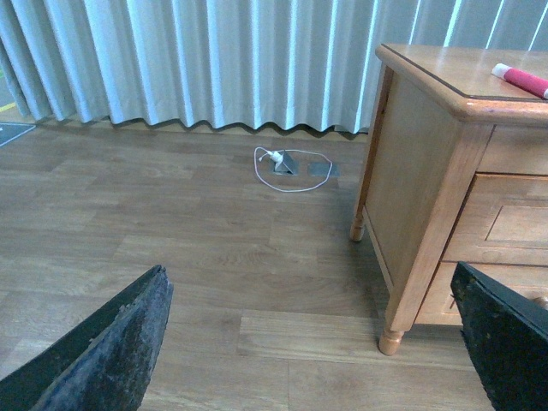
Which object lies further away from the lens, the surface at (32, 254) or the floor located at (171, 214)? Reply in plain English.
The floor located at (171, 214), I'd say.
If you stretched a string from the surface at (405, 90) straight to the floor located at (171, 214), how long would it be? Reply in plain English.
Somewhere around 0.749 metres.
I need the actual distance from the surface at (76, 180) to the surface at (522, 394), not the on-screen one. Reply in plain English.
roughly 1.357 metres
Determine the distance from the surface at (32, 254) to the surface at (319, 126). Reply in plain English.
That's roughly 1.201 metres.
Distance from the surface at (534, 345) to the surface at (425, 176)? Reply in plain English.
Around 0.466 metres, point to point.
